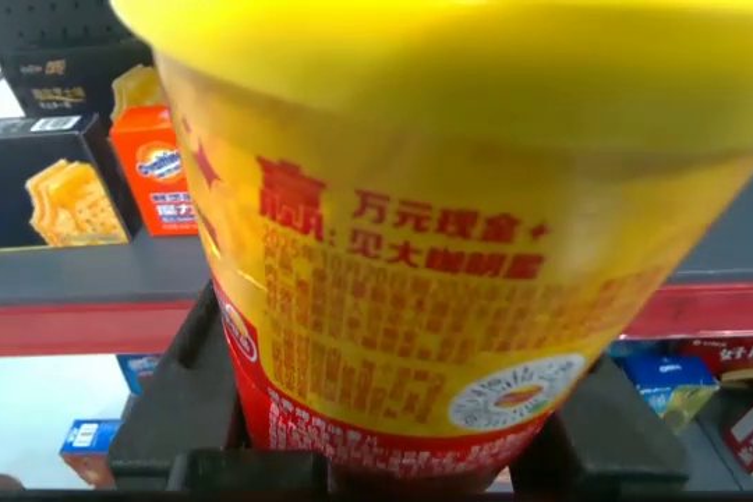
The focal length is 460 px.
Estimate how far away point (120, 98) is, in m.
0.484
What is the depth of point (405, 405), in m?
0.060
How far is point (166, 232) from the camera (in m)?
0.382
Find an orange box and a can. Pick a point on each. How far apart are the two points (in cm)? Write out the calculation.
Orange box: pixel (144, 138), depth ≈ 32.7 cm
Can: pixel (417, 222), depth ≈ 4.2 cm
Difference across the image ≈ 16.3 cm
Depth difference = 32.7 − 4.2 = 28.5 cm
Distance = √(difference across the image² + depth difference²) = √(16.3² + 28.5²) = 32.8 cm
